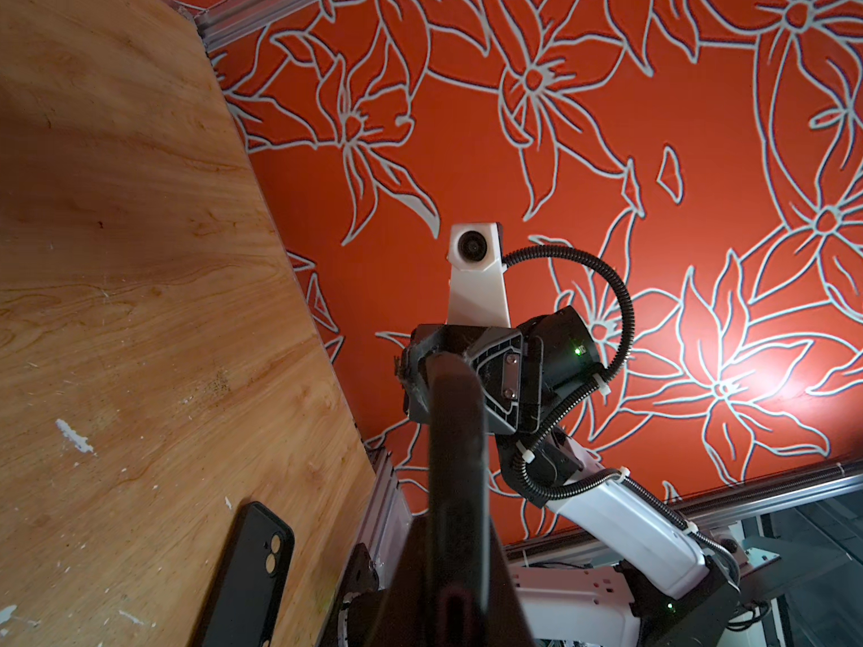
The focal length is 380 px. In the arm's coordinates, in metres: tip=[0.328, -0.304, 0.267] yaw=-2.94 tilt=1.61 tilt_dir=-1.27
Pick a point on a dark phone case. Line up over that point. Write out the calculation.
Dark phone case: at (229, 645)
Where the gripper would land: left of the picture
Gap right in the picture ~ 0.172 m
Gap up in the picture ~ 0.130 m
Picture right, in the arm's axes = (cos(yaw), sin(yaw)) = (cos(-2.94), sin(-2.94)) = (-0.980, -0.200)
Picture up, in the arm's axes = (-sin(yaw), cos(yaw)) = (0.200, -0.980)
Move = gap right * picture right + gap up * picture up = 0.172 * (-0.980, -0.200) + 0.130 * (0.200, -0.980) = (-0.143, -0.162) m
Goal = tip + move = (0.328, -0.304) + (-0.143, -0.162) = (0.185, -0.466) m
Length of the move = sqrt((-0.143)**2 + (-0.162)**2) = 0.216 m
Lined up to begin with (within 0.02 m)? 0.216 >= 0.02, so no
